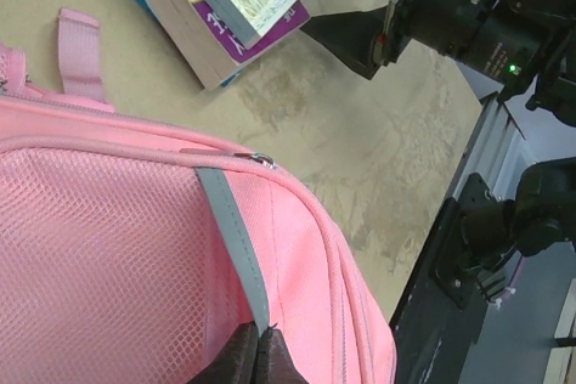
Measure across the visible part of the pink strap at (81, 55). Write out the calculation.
Physical span ≈ 2.8 cm
Opposite edges: (58, 57), (99, 54)
Span in the image = √((99 - 58)² + (57 - 54)²) = 41 px
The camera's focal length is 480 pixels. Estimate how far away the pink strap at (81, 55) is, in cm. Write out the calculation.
Depth = focal length × physical span / span in the image = 480 × 2.8 / 41 = 32.8 cm
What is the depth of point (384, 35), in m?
0.406
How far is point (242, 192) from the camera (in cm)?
16.3
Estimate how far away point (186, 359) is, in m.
0.147
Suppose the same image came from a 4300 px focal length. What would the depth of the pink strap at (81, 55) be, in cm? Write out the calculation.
Depth = focal length × physical span / span in the image = 4300 × 2.8 / 41 = 293.7 cm
